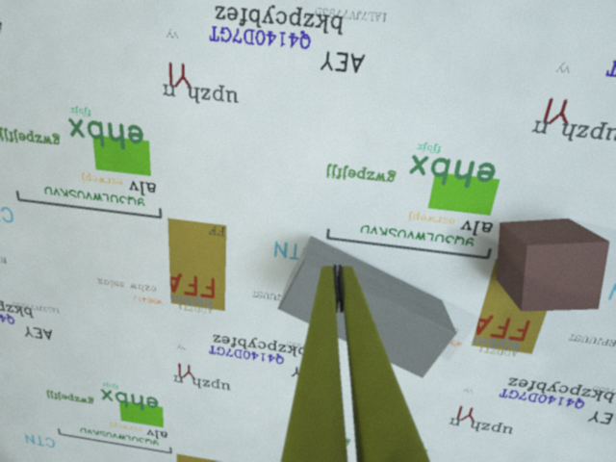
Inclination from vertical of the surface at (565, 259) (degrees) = 90
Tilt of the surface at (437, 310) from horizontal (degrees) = 90
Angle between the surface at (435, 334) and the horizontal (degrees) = 0
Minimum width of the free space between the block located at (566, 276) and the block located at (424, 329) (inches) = 1.5
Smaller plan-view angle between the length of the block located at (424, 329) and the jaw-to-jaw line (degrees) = 25
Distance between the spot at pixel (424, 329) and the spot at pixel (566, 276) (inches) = 3.2
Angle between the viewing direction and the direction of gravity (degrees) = 20
